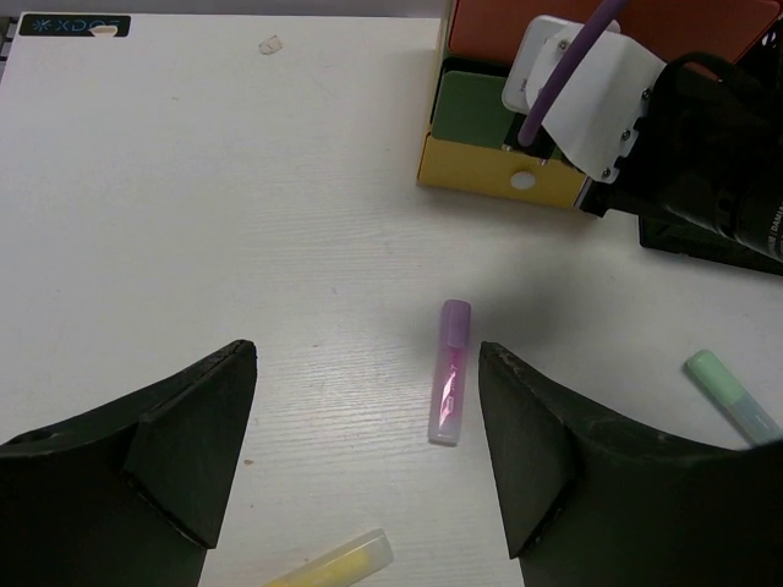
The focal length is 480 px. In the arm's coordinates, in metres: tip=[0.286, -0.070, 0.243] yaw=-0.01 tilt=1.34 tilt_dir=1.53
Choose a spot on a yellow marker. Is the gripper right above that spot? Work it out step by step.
Yellow marker: at (355, 561)
Going straight down, the gripper lands at: (341, 457)
Offset right in the picture ≈ 0.012 m
Offset up in the picture ≈ -0.069 m
Picture right, in the arm's axes = (cos(yaw), sin(yaw)) = (cos(-0.01), sin(-0.01)) = (1.000, -0.010)
Picture up, in the arm's axes = (-sin(yaw), cos(yaw)) = (0.010, 1.000)
Move = offset right * picture right + offset up * picture up = 0.012 * (1.000, -0.010) + (-0.069) * (0.010, 1.000) = (0.011, -0.069) m
New position = tip + move = (0.286, -0.070) + (0.011, -0.069) = (0.297, -0.139) m
Distance to move = sqrt(0.011^2 + (-0.069)^2) = 0.070 m
Lined up (within 0.02 m)? 0.070 >= 0.02, so no
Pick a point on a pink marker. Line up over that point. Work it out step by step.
Pink marker: at (455, 314)
Going straight down, the gripper lands at: (341, 457)
Offset right in the picture ≈ 0.090 m
Offset up in the picture ≈ 0.115 m
Picture right, in the arm's axes = (cos(yaw), sin(yaw)) = (cos(-0.01), sin(-0.01)) = (1.000, -0.010)
Picture up, in the arm's axes = (-sin(yaw), cos(yaw)) = (0.010, 1.000)
Move = offset right * picture right + offset up * picture up = 0.090 * (1.000, -0.010) + 0.115 * (0.010, 1.000) = (0.091, 0.114) m
New position = tip + move = (0.286, -0.070) + (0.091, 0.114) = (0.377, 0.044) m
Distance to move = sqrt(0.091^2 + 0.114^2) = 0.146 m
Lined up to begin with (within 0.02 m)? 0.146 >= 0.02, so no
